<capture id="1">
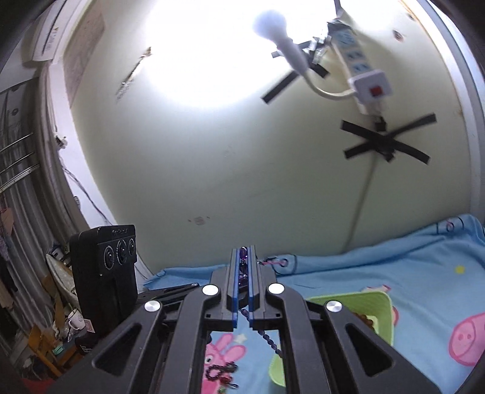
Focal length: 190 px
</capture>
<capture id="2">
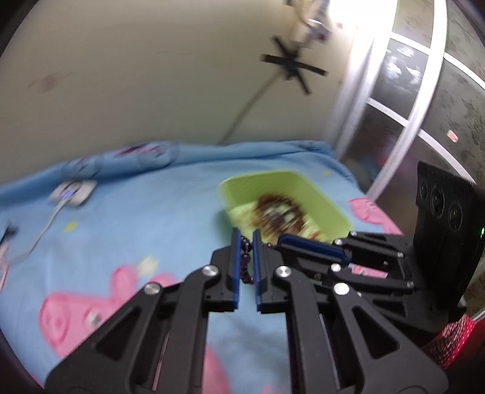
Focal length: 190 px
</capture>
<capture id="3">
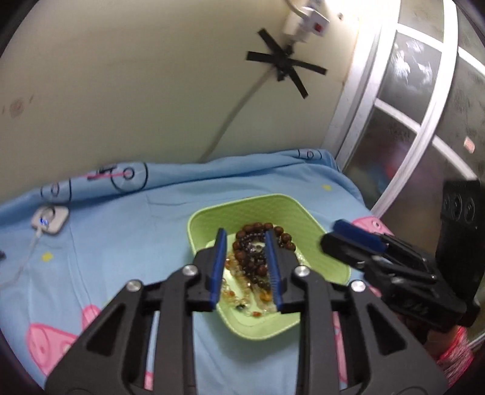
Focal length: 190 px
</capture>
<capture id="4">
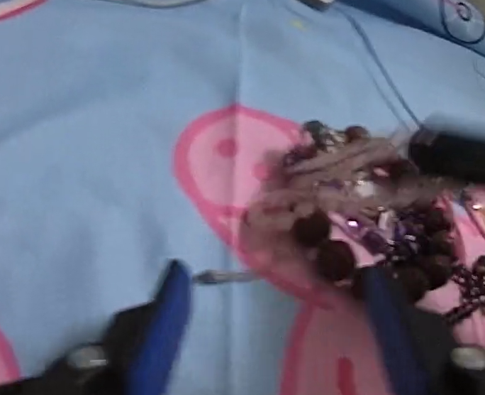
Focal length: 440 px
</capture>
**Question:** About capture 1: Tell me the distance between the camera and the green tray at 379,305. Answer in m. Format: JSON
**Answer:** {"result_m": 0.209}

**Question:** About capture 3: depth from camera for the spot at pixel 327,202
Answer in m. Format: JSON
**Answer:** {"result_m": 0.392}

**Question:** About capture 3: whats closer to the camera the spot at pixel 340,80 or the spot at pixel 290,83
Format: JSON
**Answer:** {"result": "spot at pixel 290,83"}

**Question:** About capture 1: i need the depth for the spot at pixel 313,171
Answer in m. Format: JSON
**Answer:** {"result_m": 0.342}

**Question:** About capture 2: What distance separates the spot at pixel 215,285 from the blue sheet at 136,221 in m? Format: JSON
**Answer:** {"result_m": 0.225}

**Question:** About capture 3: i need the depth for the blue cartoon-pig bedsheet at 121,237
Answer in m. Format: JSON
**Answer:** {"result_m": 0.228}

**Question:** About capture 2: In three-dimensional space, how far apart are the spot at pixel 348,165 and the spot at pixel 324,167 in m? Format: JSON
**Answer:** {"result_m": 0.189}

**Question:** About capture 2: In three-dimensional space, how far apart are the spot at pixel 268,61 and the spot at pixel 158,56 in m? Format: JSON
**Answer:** {"result_m": 0.231}

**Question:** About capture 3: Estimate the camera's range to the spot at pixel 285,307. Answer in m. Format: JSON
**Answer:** {"result_m": 0.064}

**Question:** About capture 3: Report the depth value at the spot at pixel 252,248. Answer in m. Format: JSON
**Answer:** {"result_m": 0.247}

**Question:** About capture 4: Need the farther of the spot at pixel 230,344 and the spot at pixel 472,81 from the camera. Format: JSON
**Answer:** {"result": "spot at pixel 472,81"}

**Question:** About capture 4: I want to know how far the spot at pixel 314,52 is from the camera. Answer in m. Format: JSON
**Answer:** {"result_m": 0.284}

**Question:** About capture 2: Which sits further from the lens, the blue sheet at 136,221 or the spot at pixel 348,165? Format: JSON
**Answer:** {"result": "spot at pixel 348,165"}

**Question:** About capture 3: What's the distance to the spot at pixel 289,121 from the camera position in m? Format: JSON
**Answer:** {"result_m": 0.424}

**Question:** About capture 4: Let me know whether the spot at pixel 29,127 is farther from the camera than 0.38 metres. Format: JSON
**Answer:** {"result": false}

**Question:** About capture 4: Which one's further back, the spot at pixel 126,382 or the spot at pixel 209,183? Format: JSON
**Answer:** {"result": "spot at pixel 209,183"}

